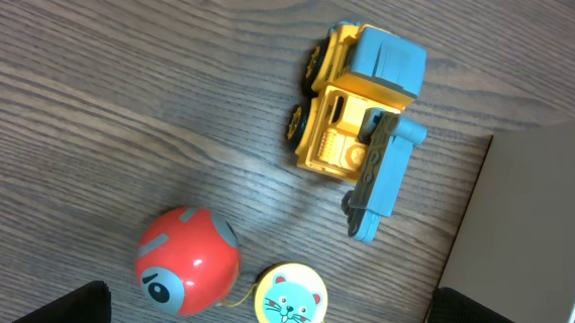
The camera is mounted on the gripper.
[request] sideways move needed to align with the round red toy (centimeters)? Roughly is fine. Answer in JSON. Positive means left.
[reply] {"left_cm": 4}
[request] how far forward must the claw go to be level with the round red toy
Give it in centimeters. Roughly is fine. Answer in JSON.
[reply] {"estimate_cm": 6}
